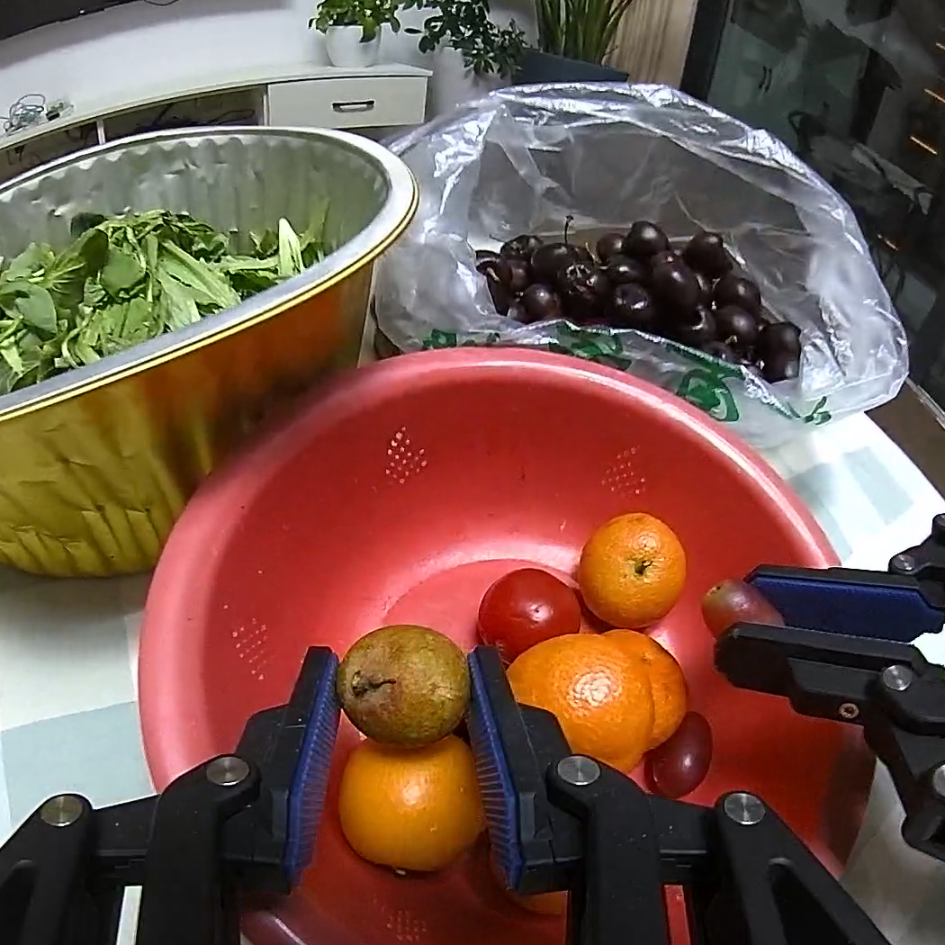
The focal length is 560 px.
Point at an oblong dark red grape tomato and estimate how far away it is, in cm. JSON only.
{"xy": [733, 605], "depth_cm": 12.4}
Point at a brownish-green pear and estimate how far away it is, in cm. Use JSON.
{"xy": [404, 686], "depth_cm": 10.3}
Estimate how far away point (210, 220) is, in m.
0.259
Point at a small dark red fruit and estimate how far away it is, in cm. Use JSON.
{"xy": [679, 755], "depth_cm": 14.0}
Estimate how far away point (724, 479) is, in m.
0.162
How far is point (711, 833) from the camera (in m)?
0.064
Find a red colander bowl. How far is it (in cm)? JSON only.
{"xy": [346, 524], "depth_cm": 17.1}
